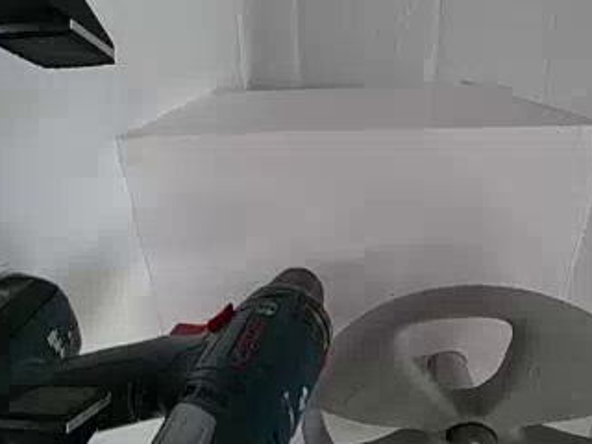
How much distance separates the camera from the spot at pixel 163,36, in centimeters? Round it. It's 44 centimeters away.
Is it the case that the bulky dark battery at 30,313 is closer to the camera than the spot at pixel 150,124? Yep.
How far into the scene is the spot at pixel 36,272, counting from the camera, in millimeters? About 249 millimeters.
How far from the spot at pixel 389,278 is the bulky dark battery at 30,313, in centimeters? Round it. About 28 centimeters apart.
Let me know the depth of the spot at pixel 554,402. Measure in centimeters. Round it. 27 centimeters or so.
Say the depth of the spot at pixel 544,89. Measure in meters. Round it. The camera is 0.82 meters from the spot at pixel 544,89.
